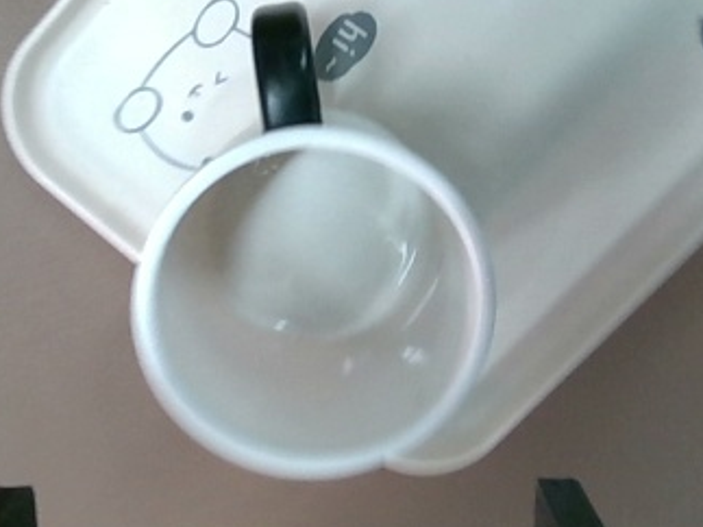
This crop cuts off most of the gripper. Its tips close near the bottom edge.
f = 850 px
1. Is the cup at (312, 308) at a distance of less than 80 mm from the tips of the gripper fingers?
Nope
